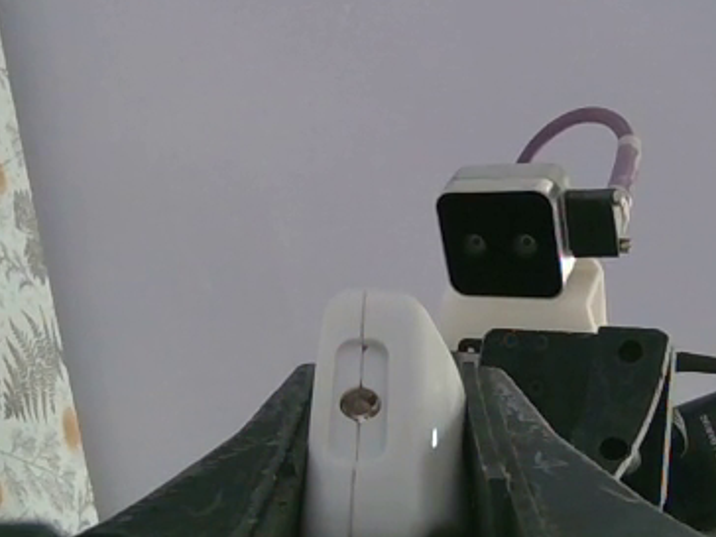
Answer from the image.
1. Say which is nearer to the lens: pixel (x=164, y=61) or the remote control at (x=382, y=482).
the remote control at (x=382, y=482)
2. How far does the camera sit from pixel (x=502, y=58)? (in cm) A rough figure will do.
about 85cm
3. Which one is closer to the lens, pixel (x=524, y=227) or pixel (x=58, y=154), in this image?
pixel (x=524, y=227)
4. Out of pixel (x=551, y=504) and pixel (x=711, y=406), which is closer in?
pixel (x=551, y=504)
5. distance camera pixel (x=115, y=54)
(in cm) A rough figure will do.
about 85cm
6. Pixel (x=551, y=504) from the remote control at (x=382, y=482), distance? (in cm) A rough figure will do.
about 2cm
